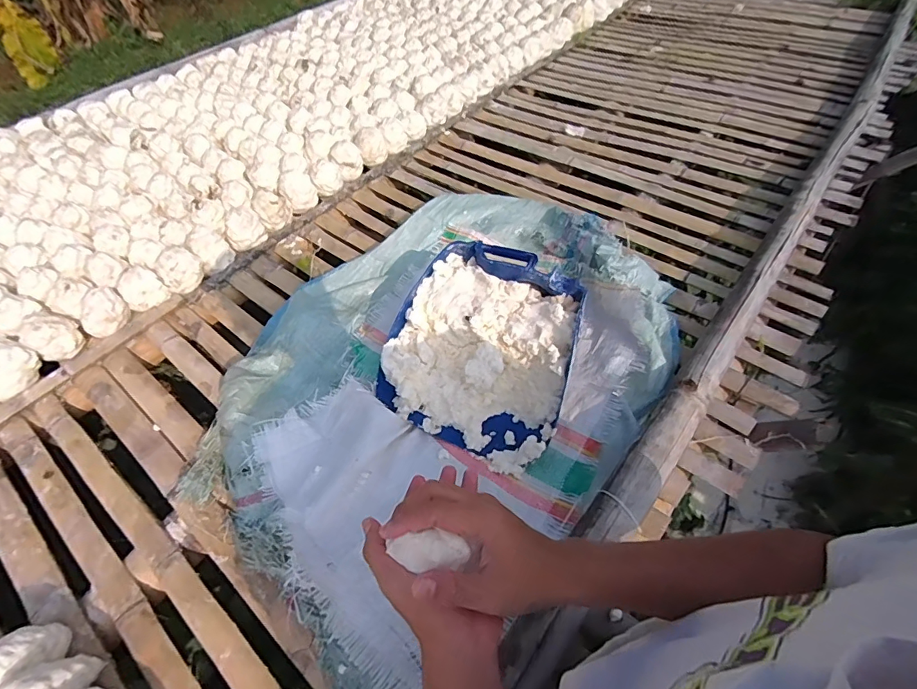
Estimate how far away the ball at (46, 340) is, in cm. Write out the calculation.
Opposite edges: (17, 337), (84, 337)
Actual size: about 13.2 cm
Apparent size = 84 - 17 = 67 px
Focal length: about 460 px
Distance from the camera = focal length * actual size / apparent size = 460 * 13.2 / 67 = 90.6 cm
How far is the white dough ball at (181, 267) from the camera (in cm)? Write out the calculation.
Opposite edges: (162, 251), (197, 286)
Actual size: about 10.8 cm
Apparent size = sqrt((197 - 162)^2 + (286 - 251)^2) = 49 px
Distance from the camera = focal length * actual size / apparent size = 460 * 10.8 / 49 = 101.4 cm
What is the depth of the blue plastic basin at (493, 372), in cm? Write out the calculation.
Opposite edges: (536, 255), (438, 440)
Actual size: about 35.4 cm
Apparent size = sqrt((536 - 438)^2 + (440 - 255)^2) = 209 px
Distance from the camera = focal length * actual size / apparent size = 460 * 35.4 / 209 = 77.9 cm
